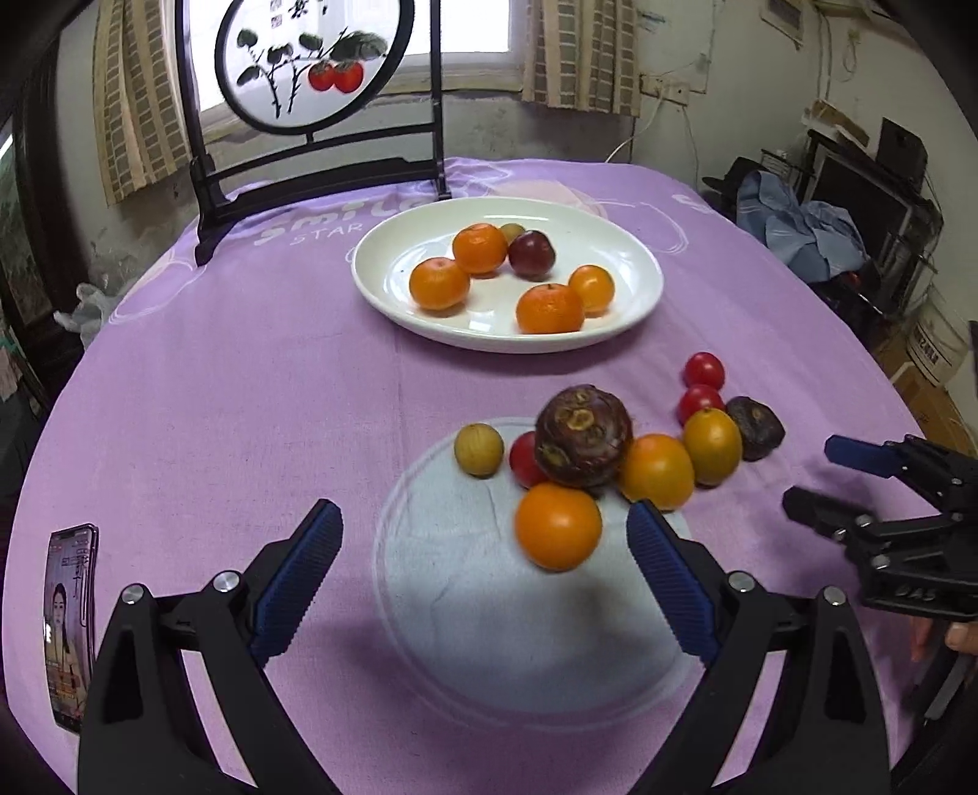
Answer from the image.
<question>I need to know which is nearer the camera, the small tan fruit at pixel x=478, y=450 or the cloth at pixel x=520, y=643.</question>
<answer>the cloth</answer>
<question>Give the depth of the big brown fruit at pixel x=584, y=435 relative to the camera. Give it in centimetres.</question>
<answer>14.4cm</answer>
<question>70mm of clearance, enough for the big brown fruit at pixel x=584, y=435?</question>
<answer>yep</answer>
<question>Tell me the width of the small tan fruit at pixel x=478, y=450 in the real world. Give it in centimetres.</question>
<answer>2.5cm</answer>
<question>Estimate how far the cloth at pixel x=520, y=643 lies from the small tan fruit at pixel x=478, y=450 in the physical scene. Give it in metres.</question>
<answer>0.092m</answer>
